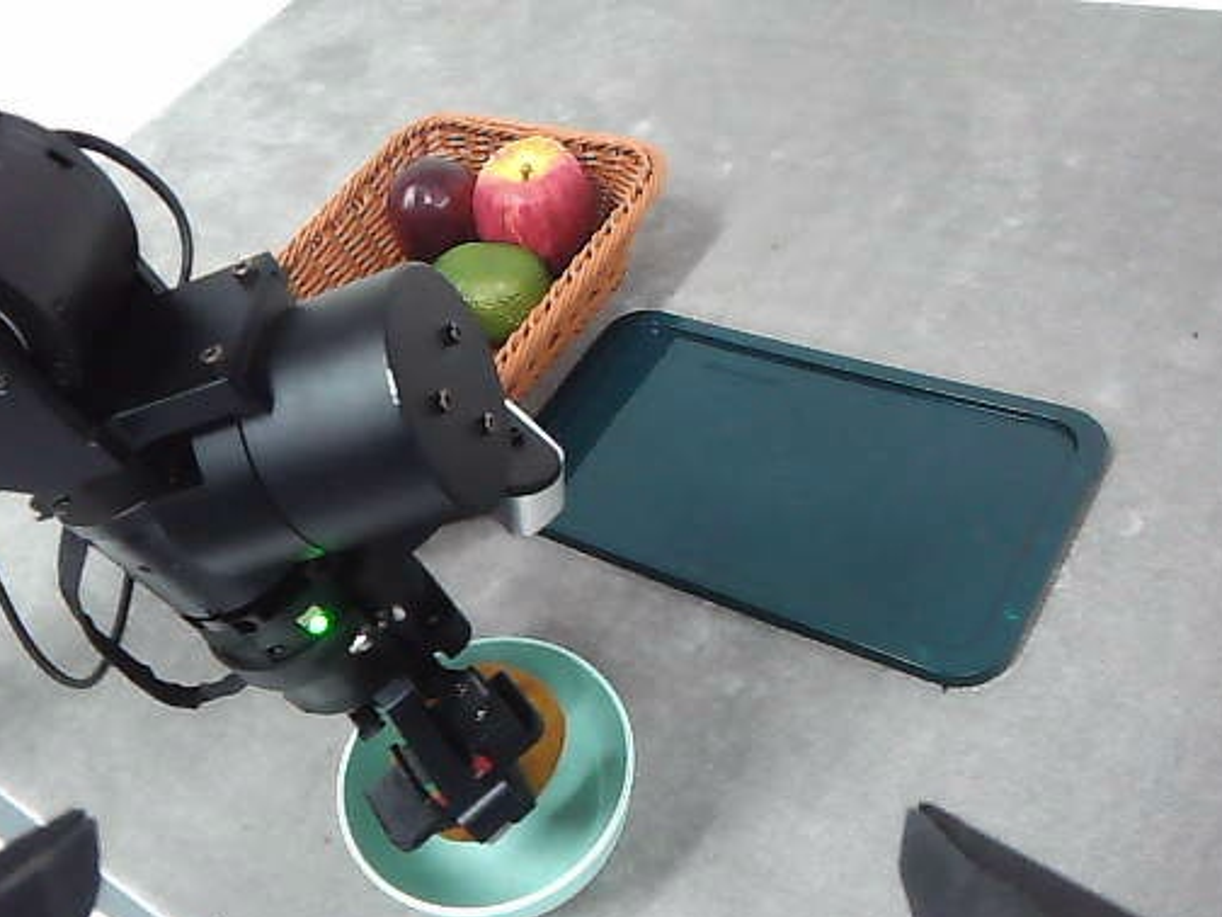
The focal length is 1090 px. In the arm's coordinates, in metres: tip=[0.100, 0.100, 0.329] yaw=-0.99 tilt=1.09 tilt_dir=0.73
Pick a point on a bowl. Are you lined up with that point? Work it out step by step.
Bowl: pixel (590, 826)
Going straight down, the gripper lands: below the image
Gap right in the image ≈ -0.041 m
Gap up in the image ≈ 0.147 m
Image right, in the arm's axes = (cos(yaw), sin(yaw)) = (cos(-0.99), sin(-0.99)) = (0.549, -0.836)
Image up, in the arm's axes = (-sin(yaw), cos(yaw)) = (0.836, 0.549)
Move = gap right × image right + gap up × image up = -0.041 × (0.549, -0.836) + 0.147 × (0.836, 0.549) = (0.100, 0.115) m
Target = tip + move = (0.100, 0.100) + (0.100, 0.115) = (0.200, 0.215) m
Length of the move = √(0.100² + 0.115²) = 0.152 m
Lined up (within 0.02 m)? 0.152 ≥ 0.02, so no
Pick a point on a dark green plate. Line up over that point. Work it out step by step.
Dark green plate: pixel (820, 498)
Going straight down, the gripper lands: below the image
Gap right in the image ≈ 0.077 m
Gap up in the image ≈ 0.314 m
Image right, in the arm's axes = (cos(yaw), sin(yaw)) = (cos(-0.99), sin(-0.99)) = (0.549, -0.836)
Image up, in the arm's axes = (-sin(yaw), cos(yaw)) = (0.836, 0.549)
Move = gap right × image right + gap up × image up = 0.077 × (0.549, -0.836) + 0.314 × (0.836, 0.549) = (0.305, 0.108) m
Target = tip + move = (0.100, 0.100) + (0.305, 0.108) = (0.405, 0.208) m
Length of the move = √(0.305² + 0.108²) = 0.324 m
Already lined up (within 0.02 m)? 0.324 ≥ 0.02, so no
